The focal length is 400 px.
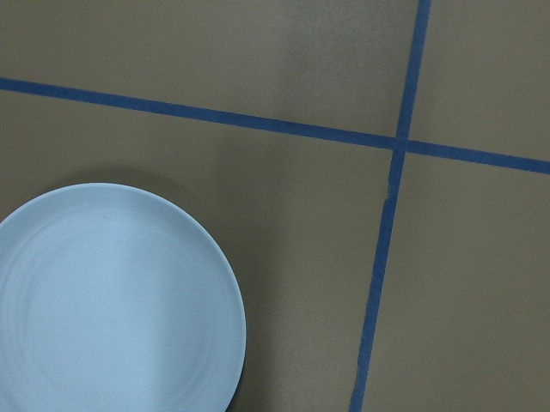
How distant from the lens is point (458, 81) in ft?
1.039

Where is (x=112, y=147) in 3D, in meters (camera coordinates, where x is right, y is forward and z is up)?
(-0.136, 0.329, 0.048)

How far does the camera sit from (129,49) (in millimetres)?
328

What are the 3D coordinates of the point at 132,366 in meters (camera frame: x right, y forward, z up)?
(-0.117, 0.324, -0.132)

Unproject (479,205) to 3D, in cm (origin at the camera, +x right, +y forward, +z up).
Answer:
(16.2, 31.7, -0.1)

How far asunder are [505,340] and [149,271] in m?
0.291

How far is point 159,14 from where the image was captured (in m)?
0.326

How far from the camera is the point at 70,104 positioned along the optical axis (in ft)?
1.083

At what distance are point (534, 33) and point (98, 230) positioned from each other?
1.256 feet

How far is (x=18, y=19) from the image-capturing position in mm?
331

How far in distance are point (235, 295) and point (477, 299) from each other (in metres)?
0.192

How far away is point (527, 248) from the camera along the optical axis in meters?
0.316

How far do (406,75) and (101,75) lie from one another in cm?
24.9

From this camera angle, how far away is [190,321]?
321 millimetres

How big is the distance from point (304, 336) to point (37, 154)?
0.882 ft

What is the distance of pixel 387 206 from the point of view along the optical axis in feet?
1.050

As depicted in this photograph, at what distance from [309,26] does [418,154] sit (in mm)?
136

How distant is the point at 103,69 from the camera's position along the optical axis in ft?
1.079
